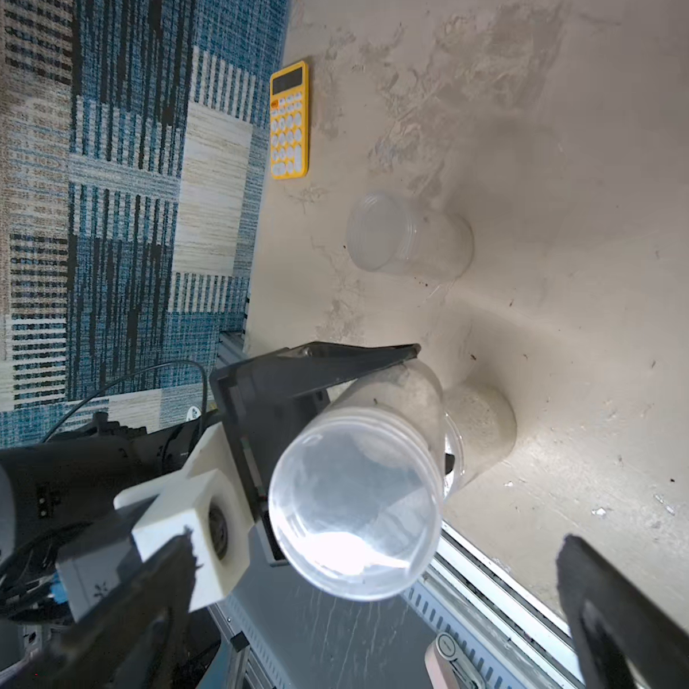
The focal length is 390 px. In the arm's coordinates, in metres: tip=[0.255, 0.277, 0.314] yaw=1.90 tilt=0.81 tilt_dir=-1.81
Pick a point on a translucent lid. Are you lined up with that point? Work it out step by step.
Translucent lid: at (355, 489)
Spot straight below the gripper: (429, 527)
Offset right in the image ≈ -0.020 m
Offset up in the image ≈ 0.008 m
Image right, in the arm's axes = (cos(yaw), sin(yaw)) = (cos(1.90), sin(1.90)) = (-0.323, 0.946)
Image up, in the arm's axes = (-sin(yaw), cos(yaw)) = (-0.946, -0.323)
Move = offset right * image right + offset up * image up = -0.020 * (-0.323, 0.946) + 0.008 * (-0.946, -0.323) = (-0.001, -0.022) m
Target = tip + move = (0.255, 0.277) + (-0.001, -0.022) = (0.254, 0.255) m
Distance to move = sqrt((-0.001)^2 + (-0.022)^2) = 0.022 m
Lined up (within 0.02 m)? 0.022 >= 0.02, so no
